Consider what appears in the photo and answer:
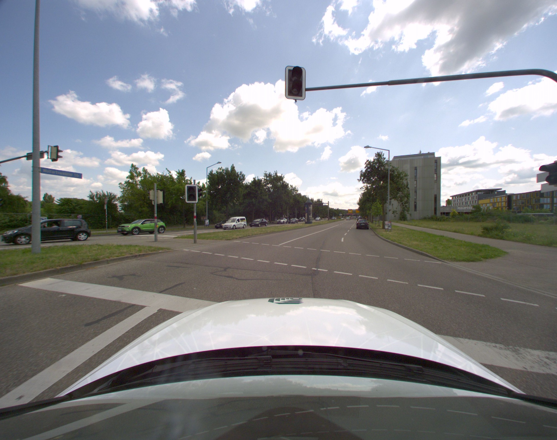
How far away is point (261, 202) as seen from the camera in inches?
1959

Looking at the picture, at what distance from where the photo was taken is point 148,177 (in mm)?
27377

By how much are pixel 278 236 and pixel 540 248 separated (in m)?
14.7

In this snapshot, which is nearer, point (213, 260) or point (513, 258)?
point (213, 260)

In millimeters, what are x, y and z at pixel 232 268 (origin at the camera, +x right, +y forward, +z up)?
(-1459, 6106, -1439)

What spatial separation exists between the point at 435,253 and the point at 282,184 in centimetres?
4575

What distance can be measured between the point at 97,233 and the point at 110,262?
35.5 feet

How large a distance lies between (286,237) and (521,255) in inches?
471

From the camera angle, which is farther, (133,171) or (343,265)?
(133,171)

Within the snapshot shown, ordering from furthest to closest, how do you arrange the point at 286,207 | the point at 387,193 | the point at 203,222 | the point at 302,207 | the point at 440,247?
the point at 302,207 > the point at 286,207 > the point at 203,222 > the point at 387,193 > the point at 440,247

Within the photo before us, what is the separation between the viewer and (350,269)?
6.45 m

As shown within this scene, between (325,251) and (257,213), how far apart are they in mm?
55076

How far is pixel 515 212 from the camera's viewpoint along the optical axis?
6720 cm

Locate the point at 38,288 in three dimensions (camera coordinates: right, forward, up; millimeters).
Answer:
(-4882, 4172, -1387)

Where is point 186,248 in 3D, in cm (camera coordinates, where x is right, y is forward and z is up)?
(-433, 943, -133)

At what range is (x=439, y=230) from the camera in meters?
24.8

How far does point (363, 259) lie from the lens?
7.97 metres

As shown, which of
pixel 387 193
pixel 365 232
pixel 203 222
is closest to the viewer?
pixel 365 232

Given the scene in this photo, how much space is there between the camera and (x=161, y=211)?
105ft

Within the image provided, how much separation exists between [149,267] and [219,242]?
5614 mm

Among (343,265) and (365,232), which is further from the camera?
(365,232)

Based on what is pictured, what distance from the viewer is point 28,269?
4936 mm

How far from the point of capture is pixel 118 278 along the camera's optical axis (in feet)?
16.1
